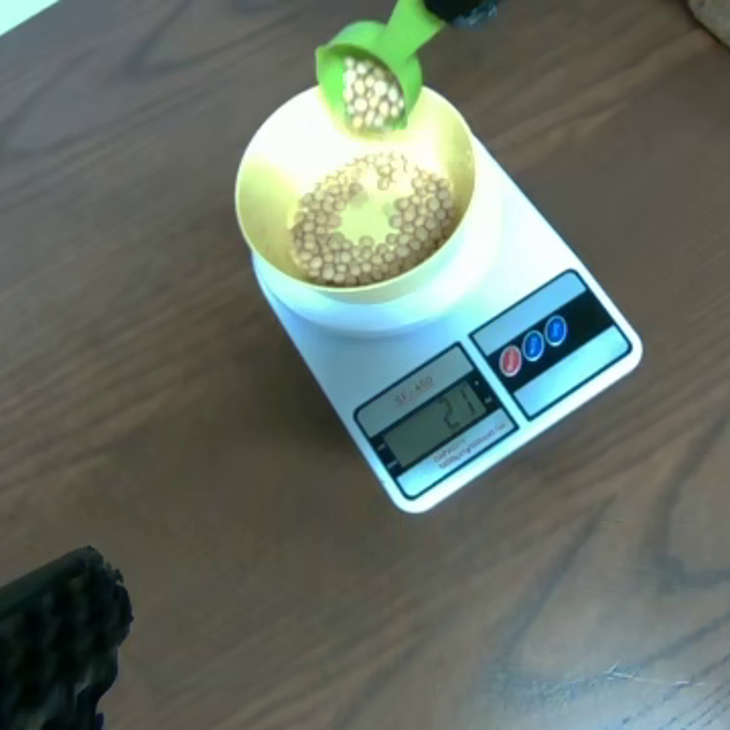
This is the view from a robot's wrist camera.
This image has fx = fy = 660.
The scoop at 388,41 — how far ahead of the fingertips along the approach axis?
Approximately 21.9cm.
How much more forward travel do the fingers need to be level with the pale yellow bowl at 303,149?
Approximately 29.4cm.
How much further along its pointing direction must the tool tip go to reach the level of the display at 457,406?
Approximately 22.6cm.
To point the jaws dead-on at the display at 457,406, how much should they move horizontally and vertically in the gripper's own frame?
Right 1.1cm / down 9.7cm.
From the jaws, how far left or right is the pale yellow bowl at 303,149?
Left 7.1cm.
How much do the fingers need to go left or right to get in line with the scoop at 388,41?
Left 1.9cm.
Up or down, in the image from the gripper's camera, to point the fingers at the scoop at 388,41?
Up.
